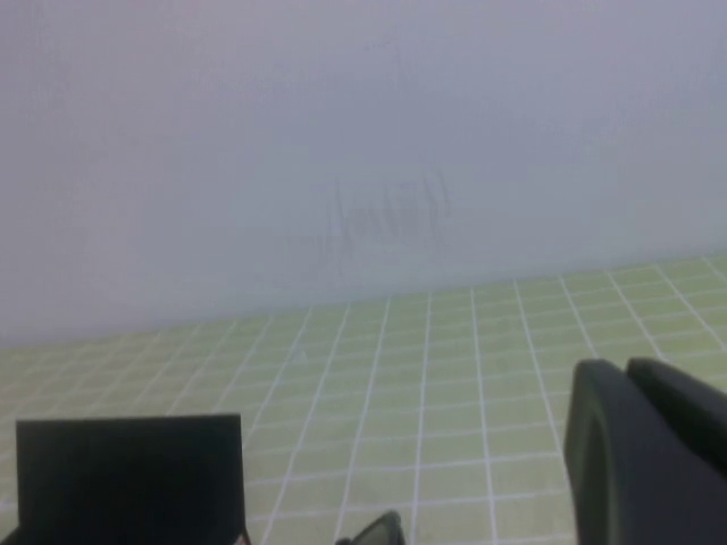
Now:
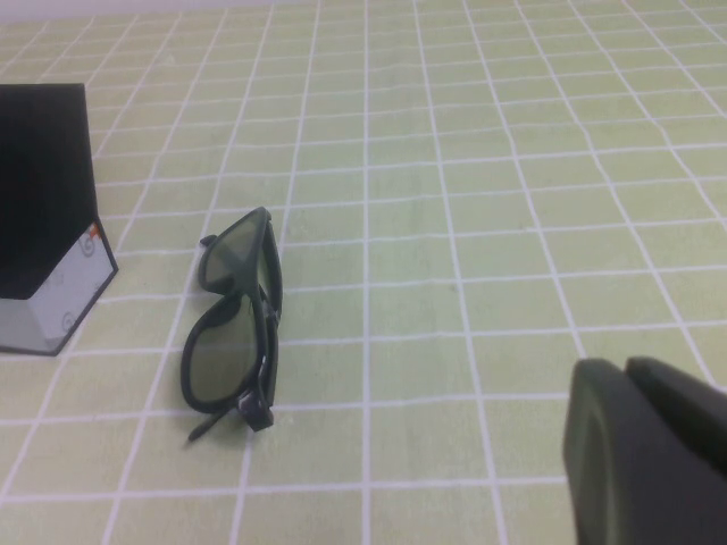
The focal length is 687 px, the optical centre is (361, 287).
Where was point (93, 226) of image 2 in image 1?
[241, 537]
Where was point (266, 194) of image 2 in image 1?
[393, 490]
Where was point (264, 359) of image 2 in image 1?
out of view
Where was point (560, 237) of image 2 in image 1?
hidden
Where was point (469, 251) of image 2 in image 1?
out of view
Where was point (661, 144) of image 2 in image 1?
out of view
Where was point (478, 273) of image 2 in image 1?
out of view
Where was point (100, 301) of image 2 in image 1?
out of view
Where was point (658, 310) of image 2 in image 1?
out of view
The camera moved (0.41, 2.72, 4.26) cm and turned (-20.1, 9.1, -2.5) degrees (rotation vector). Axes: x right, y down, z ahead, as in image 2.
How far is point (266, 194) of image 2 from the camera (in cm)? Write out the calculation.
Same point in image 1: (393, 490)
Lens distortion: small
With the camera's turn undone = (393, 490) rotated by (20.1, -9.1, 2.5) degrees = (280, 242)
Parallax in y = 242 - 194 = 48 px
Pixels from centre = 242 - 287 = -45 px
Depth = (focal length * move down - pixels from centre * move ahead) / parallax = (687 * 2.72 - (-45) * 4.26) / 48 = (1868.64 - (-191.7)) / 48 = 2060.34 / 48 = 42.9 cm
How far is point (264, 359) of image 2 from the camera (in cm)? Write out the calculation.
Same point in image 1: out of view, so can't triangulate
Estimated depth: about 29.8 cm
